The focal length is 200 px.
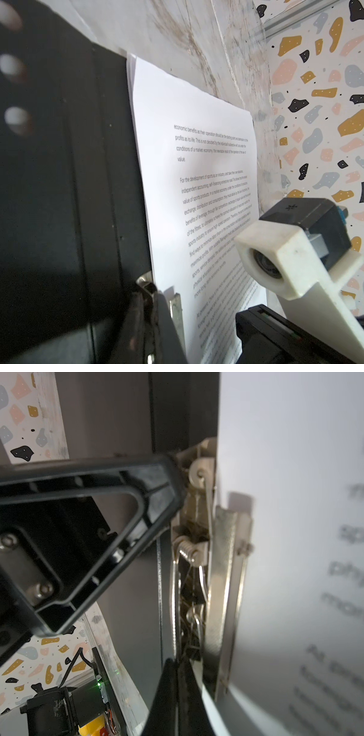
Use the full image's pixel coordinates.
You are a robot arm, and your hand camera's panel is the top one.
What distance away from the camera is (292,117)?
0.627 meters

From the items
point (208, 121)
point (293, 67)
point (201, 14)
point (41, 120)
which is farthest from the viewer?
point (293, 67)

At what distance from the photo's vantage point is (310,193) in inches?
24.81

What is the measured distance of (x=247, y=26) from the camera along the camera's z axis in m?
0.401

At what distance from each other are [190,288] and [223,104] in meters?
0.170

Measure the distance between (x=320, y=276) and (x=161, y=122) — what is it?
107mm

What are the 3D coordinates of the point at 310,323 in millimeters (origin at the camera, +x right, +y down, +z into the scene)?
(75, 79, 130)

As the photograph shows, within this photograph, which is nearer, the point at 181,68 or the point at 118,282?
the point at 118,282

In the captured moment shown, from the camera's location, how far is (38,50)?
0.213 feet

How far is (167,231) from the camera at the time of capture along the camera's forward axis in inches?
4.53

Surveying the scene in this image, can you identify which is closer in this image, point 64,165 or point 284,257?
point 64,165

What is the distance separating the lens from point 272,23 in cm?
59.4

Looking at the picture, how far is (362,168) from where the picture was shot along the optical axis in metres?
0.579

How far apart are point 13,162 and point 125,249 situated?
5.5 cm

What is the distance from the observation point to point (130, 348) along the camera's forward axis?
0.192ft

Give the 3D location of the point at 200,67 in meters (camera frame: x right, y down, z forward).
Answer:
(0.015, -0.097, 0.194)

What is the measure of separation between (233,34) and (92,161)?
30.9 centimetres
